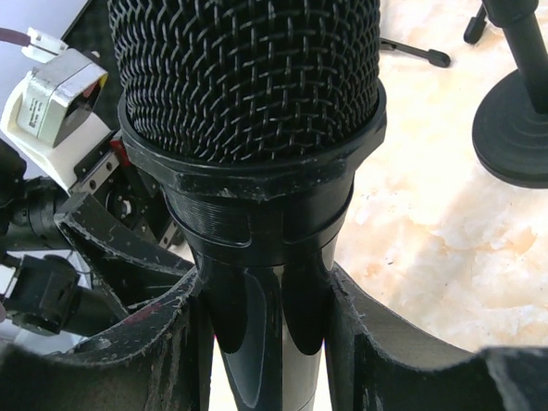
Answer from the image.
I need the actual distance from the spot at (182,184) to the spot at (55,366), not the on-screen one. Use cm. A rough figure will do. 4 centimeters.
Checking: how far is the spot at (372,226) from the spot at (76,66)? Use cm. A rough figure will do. 25 centimeters.
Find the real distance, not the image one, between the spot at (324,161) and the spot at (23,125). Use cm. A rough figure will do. 21 centimeters.
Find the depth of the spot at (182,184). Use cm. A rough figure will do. 7 centimeters.
